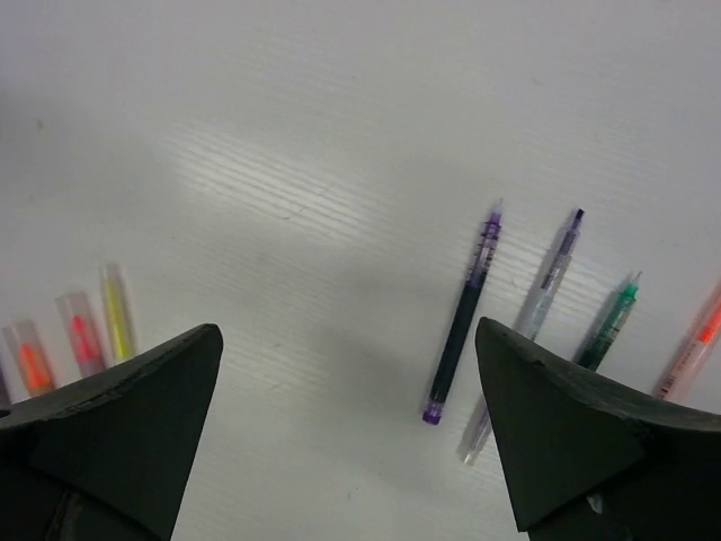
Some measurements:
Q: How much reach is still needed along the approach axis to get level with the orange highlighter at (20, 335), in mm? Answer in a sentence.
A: The orange highlighter at (20, 335) lies ahead of the gripper tips, along the gripper axis, by 58 mm.
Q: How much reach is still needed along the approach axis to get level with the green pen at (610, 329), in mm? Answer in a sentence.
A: The green pen at (610, 329) lies ahead of the gripper tips, along the gripper axis, by 39 mm.
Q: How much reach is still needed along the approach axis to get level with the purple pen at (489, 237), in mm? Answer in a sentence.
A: The purple pen at (489, 237) lies ahead of the gripper tips, along the gripper axis, by 79 mm.
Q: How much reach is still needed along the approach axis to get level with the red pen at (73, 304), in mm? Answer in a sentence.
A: The red pen at (73, 304) lies ahead of the gripper tips, along the gripper axis, by 70 mm.
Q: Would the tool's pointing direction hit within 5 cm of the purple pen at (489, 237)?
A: No
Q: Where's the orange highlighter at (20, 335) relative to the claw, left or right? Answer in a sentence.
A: With respect to the fingers, the orange highlighter at (20, 335) is located on the left.
